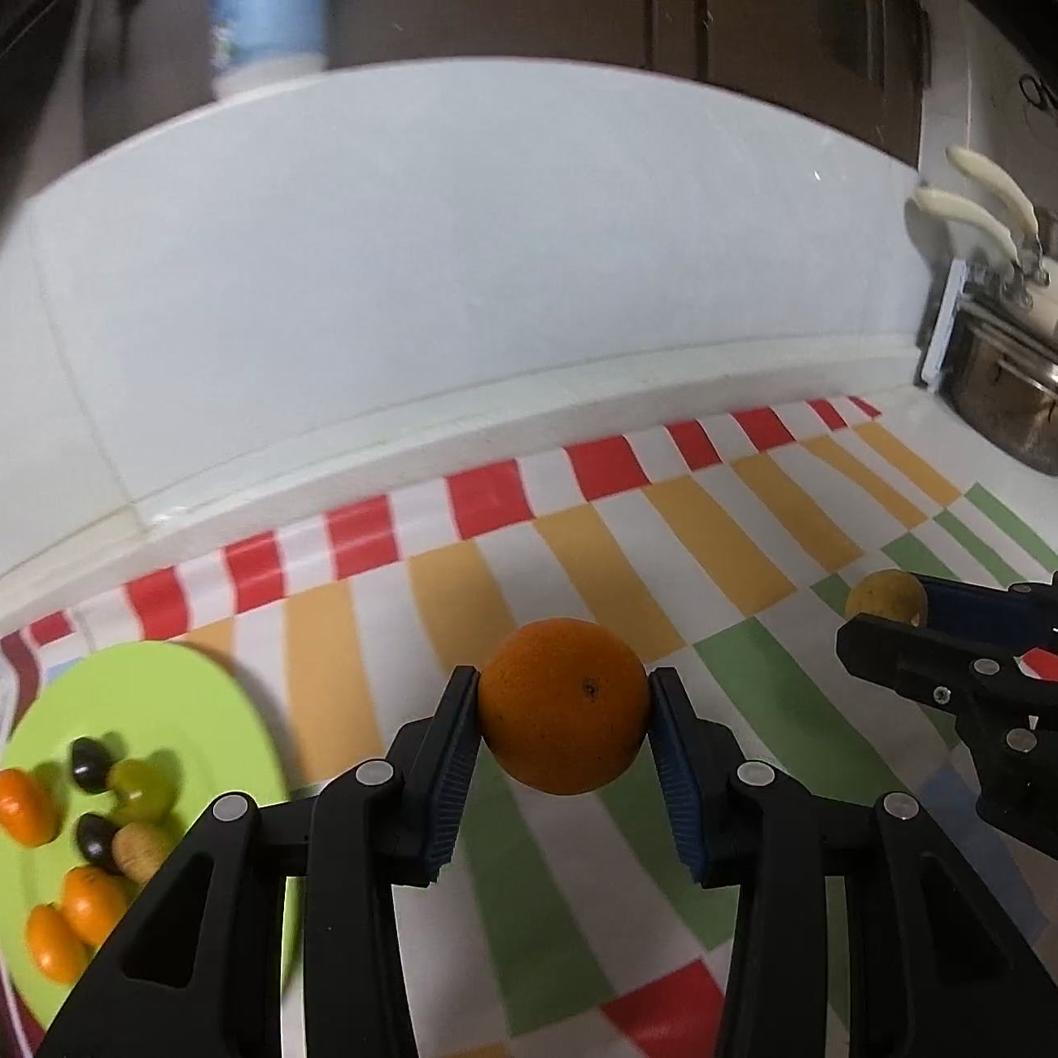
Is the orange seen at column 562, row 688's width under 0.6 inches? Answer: No
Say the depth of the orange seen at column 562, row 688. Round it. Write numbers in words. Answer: Four inches
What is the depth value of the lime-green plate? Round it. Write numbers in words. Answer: Seven inches
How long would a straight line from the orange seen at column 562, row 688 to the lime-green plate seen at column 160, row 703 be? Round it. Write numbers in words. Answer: Eight inches
